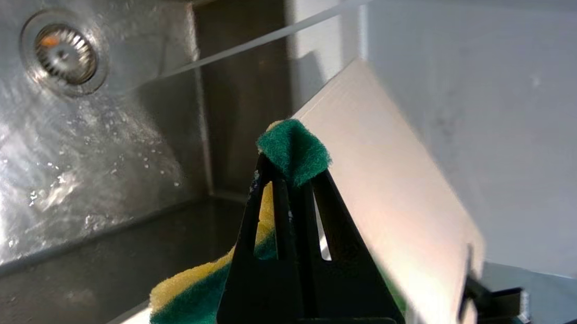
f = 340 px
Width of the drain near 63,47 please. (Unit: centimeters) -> 11.2 cm
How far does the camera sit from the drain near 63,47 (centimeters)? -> 47.1 cm
